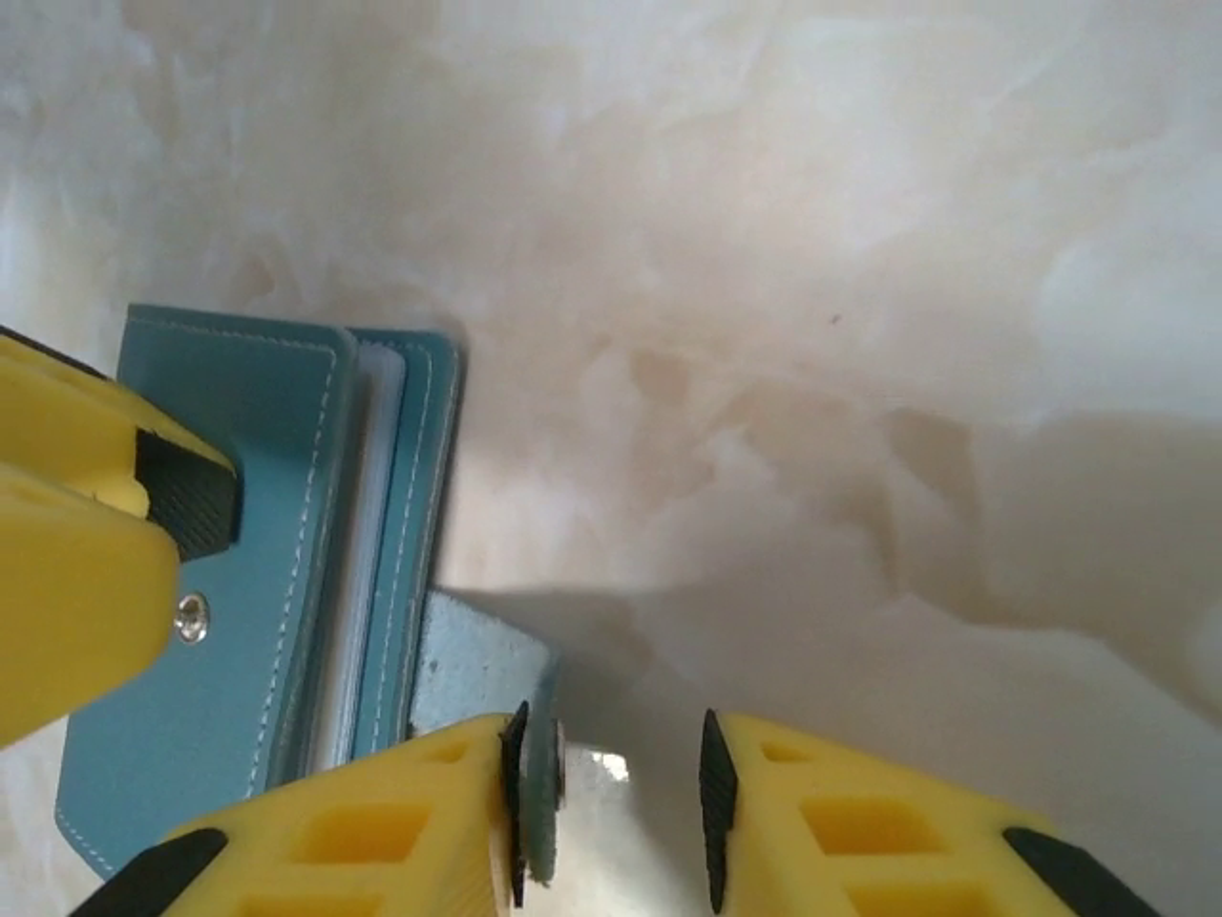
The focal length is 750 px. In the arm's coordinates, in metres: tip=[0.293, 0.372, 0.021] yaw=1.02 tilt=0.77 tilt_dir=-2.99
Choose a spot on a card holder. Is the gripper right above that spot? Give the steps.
Card holder: pixel (214, 726)
Where the gripper would land: (652, 734)
Gap right in the image ≈ -0.073 m
Gap up in the image ≈ -0.004 m
Image right, in the arm's axes = (cos(yaw), sin(yaw)) = (cos(1.02), sin(1.02)) = (0.523, 0.852)
Image up, in the arm's axes = (-sin(yaw), cos(yaw)) = (-0.852, 0.523)
Move = gap right × image right + gap up × image up = -0.073 × (0.523, 0.852) + (-0.004) × (-0.852, 0.523) = (-0.035, -0.064) m
Target = tip + move = (0.293, 0.372) + (-0.035, -0.064) = (0.258, 0.308) m
Length of the move = √((-0.035)² + (-0.064)²) = 0.073 m
Lined up (within 0.02 m)? 0.073 ≥ 0.02, so no
